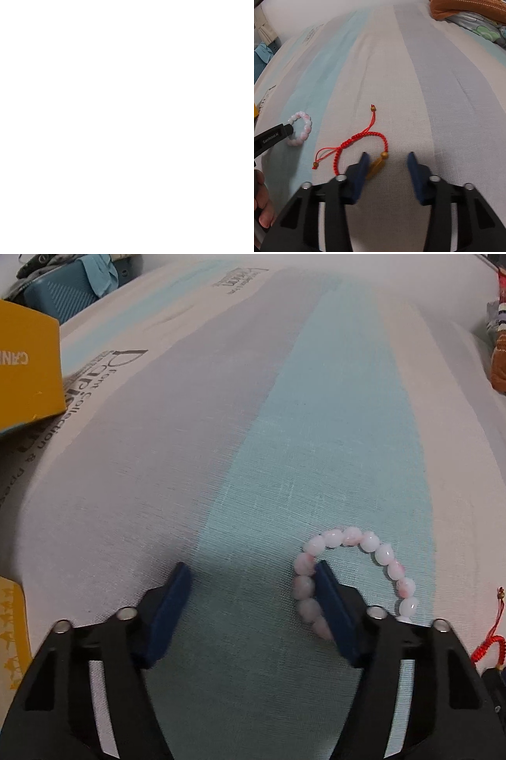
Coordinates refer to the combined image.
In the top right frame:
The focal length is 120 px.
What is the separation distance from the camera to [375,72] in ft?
0.64

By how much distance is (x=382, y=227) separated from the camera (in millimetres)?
89

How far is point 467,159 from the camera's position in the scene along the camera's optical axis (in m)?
0.10

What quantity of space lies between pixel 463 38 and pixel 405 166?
448 mm

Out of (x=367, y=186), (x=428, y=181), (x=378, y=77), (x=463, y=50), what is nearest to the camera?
(x=428, y=181)

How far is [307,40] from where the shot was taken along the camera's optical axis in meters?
0.47

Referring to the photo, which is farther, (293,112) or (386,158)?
(293,112)

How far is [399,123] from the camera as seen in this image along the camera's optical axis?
139 mm

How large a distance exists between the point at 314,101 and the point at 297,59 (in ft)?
1.24

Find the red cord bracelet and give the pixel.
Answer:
(361, 149)

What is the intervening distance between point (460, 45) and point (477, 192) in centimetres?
35.4

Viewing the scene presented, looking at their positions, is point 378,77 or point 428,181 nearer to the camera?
point 428,181

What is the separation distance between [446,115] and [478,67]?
172mm

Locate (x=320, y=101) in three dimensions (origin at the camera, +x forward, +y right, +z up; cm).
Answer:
(18.8, -10.6, 4.3)

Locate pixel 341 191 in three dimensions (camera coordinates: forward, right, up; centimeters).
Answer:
(6.9, -2.6, -4.4)

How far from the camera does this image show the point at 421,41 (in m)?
0.24

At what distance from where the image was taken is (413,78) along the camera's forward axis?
0.17 meters

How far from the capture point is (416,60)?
0.20 m
